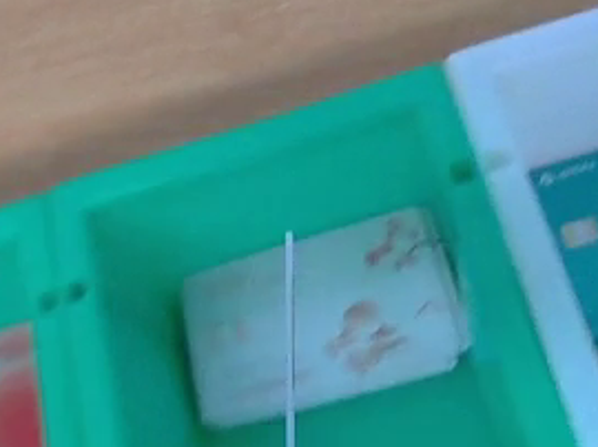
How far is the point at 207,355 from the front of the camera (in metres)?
0.30

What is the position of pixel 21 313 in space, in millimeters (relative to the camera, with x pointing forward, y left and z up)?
(303, 98, -32)

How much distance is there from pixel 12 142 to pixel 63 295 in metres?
0.15

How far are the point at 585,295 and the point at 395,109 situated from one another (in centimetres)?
8.8

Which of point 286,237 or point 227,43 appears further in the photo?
point 227,43

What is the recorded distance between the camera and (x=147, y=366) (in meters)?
0.26

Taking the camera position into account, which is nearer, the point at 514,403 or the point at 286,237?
the point at 514,403

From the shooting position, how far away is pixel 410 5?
0.35 m

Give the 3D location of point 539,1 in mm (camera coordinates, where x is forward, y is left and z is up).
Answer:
(343, -92, 84)

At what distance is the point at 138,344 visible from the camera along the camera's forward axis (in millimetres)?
261

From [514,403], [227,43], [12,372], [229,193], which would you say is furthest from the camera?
[227,43]

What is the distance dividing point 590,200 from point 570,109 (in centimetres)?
3.0

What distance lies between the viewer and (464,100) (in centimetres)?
24.1

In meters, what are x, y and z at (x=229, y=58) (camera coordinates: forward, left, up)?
(0.363, 0.028, 0.066)

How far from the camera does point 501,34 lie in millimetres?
341

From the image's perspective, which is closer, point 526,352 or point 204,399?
point 526,352

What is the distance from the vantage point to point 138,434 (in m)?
0.24

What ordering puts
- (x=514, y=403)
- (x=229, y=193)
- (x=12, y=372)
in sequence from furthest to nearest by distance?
(x=12, y=372), (x=229, y=193), (x=514, y=403)

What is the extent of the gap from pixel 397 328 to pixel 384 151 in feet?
0.20

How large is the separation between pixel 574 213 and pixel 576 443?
0.10 metres

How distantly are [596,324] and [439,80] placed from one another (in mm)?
93

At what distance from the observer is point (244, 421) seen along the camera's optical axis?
29.4 centimetres

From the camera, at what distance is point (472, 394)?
0.29 meters
